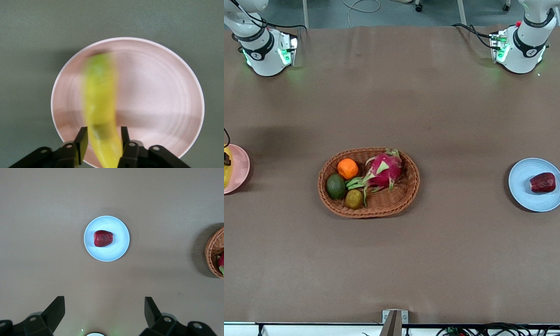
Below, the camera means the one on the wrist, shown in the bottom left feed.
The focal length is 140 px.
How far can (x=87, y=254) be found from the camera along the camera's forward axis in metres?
0.633

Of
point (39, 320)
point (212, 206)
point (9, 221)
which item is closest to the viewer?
point (39, 320)

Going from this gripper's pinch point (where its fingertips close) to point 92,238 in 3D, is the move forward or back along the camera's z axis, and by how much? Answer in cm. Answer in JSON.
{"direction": "forward", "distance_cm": 44.9}

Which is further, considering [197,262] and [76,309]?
[76,309]

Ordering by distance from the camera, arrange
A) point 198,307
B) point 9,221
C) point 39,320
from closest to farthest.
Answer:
point 39,320, point 9,221, point 198,307

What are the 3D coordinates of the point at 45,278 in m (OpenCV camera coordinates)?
(-0.330, 0.120, 0.659)

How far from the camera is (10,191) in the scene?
595mm

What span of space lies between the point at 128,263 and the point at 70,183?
43.7 cm

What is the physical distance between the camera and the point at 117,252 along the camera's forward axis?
2.012ft

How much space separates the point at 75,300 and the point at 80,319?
0.105m

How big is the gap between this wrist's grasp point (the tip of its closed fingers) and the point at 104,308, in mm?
555

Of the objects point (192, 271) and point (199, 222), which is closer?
point (199, 222)

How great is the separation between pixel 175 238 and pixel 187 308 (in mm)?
355

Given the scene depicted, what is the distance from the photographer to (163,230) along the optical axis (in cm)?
60.4

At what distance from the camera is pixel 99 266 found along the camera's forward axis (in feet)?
2.104

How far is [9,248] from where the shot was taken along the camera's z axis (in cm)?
63.9

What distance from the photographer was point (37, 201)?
0.599 metres

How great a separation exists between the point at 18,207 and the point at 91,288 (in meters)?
0.497

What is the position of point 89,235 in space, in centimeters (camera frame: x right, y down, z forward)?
(-10.6, -8.0, 60.8)

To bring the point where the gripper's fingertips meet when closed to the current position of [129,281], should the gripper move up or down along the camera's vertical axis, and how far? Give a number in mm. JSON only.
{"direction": "down", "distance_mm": 70}

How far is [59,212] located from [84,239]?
16.2cm

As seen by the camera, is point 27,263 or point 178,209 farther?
point 27,263

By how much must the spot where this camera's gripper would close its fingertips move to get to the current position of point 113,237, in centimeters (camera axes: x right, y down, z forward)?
(1.2, -13.4, 44.5)

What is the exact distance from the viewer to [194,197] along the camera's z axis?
1.890 feet

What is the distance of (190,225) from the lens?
1.955 feet

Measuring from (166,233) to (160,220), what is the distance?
0.205ft

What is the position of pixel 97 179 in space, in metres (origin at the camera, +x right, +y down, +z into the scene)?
(-0.065, -0.317, 0.576)
